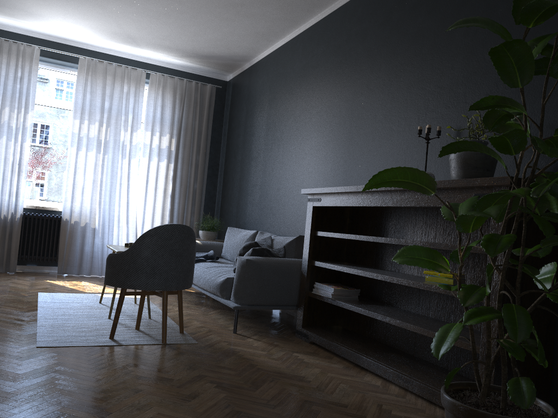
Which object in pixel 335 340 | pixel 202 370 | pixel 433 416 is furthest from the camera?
pixel 335 340

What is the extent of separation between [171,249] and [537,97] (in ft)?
7.72

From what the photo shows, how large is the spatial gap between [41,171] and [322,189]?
4.41 metres

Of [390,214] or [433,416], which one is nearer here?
[433,416]

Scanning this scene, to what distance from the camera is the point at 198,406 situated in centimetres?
221

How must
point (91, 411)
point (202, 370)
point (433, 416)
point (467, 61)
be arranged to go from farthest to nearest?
1. point (467, 61)
2. point (202, 370)
3. point (433, 416)
4. point (91, 411)

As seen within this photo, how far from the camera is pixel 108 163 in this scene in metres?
6.31

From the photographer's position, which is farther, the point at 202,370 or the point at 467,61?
the point at 467,61

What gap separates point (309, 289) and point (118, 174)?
363 cm

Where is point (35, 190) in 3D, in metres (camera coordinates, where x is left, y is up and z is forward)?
(3.06, 0.33, 6.08)

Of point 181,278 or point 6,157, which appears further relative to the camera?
point 6,157

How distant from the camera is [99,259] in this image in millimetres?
6227

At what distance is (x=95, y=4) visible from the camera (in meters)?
5.05

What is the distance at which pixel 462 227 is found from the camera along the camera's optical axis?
63.8 inches

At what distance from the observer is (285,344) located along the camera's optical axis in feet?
11.6

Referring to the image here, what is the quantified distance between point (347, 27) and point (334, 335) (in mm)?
2707

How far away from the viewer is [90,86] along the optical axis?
20.3 ft

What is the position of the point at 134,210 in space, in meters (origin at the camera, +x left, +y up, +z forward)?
(1.92, 0.08, 6.44)

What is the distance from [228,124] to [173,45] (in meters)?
1.39

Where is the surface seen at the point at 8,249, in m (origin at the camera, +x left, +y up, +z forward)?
(3.27, -0.40, 5.85)

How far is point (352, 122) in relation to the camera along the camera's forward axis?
4.13 m

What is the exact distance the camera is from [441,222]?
3054 millimetres

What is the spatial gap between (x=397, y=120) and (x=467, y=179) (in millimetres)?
1359
